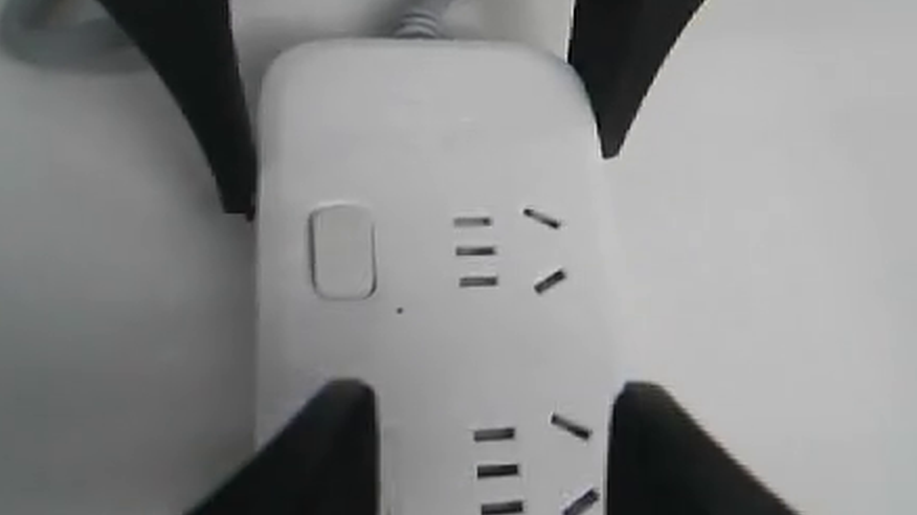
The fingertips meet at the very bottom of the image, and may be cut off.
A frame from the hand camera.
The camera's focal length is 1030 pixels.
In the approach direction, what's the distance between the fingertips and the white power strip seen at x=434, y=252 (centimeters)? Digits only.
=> 7.5
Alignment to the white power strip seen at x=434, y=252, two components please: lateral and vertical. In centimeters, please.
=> 0.9 to the left and 0.2 up
